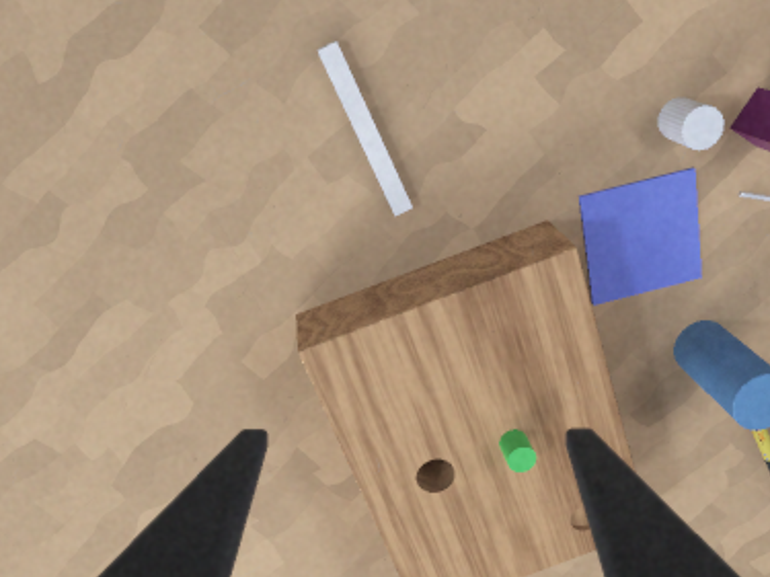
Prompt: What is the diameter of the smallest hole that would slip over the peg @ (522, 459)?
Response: Around 1.6 cm

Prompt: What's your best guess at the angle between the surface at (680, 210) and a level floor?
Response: Around 0 deg

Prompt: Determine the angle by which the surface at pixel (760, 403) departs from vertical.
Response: Around 90 deg

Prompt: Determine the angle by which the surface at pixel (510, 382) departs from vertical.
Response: Around 90 deg

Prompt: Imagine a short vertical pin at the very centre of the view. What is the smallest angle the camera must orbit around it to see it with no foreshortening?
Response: Around 68 deg

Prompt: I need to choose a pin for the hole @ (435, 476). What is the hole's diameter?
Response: Around 2.2 cm

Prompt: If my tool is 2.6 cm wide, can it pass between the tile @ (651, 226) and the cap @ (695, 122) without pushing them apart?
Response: No

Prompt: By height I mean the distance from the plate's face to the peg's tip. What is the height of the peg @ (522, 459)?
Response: Around 1.9 cm

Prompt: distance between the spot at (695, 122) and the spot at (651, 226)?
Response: Around 6.9 cm

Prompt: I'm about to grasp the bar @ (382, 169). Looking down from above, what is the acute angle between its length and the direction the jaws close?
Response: Around 66 deg

